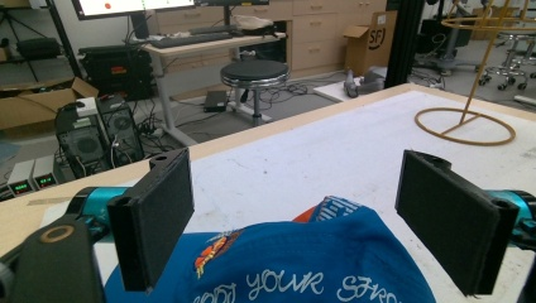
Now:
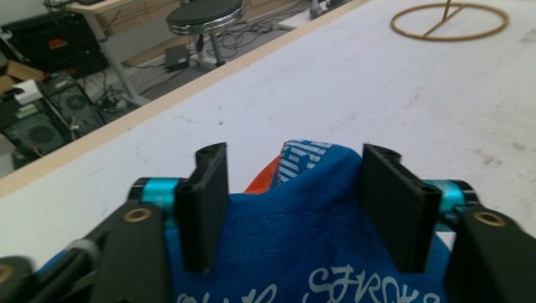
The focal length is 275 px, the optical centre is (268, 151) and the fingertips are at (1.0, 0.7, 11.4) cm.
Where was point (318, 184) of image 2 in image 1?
[355, 222]
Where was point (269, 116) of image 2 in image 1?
[306, 175]
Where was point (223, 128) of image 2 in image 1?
[267, 176]
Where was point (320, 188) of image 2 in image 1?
[357, 226]
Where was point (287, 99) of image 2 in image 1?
[322, 163]
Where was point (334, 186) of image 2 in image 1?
[367, 226]
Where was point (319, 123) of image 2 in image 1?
[345, 188]
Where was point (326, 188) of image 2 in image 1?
[362, 227]
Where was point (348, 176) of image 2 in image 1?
[376, 223]
